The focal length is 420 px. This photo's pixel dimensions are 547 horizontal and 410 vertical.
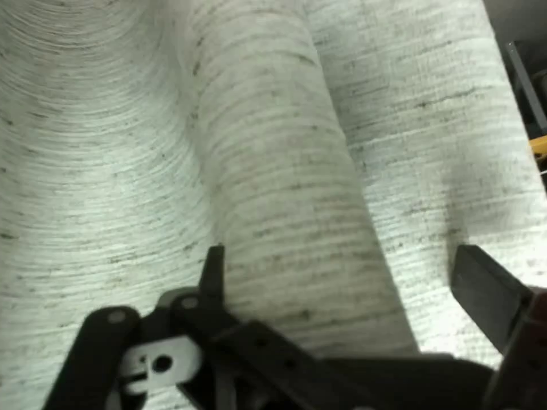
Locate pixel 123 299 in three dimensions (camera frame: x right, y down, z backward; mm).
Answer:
(-65, 41, -179)

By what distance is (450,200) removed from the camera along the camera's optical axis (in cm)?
17.6

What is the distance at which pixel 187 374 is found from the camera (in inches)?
4.52

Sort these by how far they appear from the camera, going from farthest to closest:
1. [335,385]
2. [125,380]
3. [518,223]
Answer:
[518,223] → [125,380] → [335,385]

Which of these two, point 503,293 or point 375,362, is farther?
point 503,293

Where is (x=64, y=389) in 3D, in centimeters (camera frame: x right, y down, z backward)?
(-4.2, 3.7, -8.2)

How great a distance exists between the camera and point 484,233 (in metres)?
0.170

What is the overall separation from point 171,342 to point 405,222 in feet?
0.364

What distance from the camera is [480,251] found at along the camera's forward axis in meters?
0.150

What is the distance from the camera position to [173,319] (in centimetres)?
11.0

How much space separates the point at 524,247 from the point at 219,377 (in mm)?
133

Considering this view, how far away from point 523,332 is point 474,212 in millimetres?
84

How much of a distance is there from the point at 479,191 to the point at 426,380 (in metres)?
0.107

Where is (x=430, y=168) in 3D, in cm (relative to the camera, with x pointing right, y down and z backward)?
(6.6, -1.6, -18.0)

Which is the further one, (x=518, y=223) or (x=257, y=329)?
(x=518, y=223)

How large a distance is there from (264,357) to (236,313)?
0.041 metres

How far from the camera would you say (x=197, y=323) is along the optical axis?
10.5 cm

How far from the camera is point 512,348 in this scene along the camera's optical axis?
9.1 cm

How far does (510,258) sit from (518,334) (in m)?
0.079

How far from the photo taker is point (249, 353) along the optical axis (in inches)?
3.44

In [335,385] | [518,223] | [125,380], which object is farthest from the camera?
[518,223]

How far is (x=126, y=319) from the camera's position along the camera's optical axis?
0.105m

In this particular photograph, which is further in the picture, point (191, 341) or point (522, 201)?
point (522, 201)
